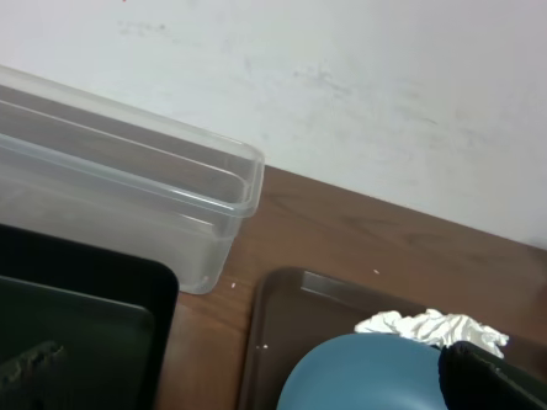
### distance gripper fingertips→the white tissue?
311 mm

